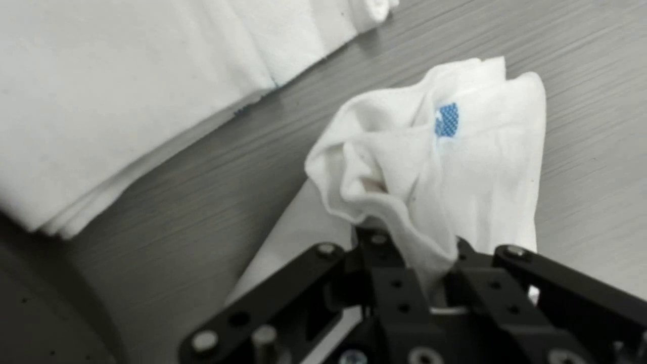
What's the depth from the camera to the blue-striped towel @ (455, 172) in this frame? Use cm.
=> 15.4cm.
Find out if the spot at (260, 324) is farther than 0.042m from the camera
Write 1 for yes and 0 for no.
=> 1
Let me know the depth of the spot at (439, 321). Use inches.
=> 3.7in.
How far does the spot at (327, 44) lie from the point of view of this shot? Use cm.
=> 15.9cm.
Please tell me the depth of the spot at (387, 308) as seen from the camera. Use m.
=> 0.089m.
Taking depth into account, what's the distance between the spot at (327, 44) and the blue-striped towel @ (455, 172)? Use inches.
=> 3.0in.
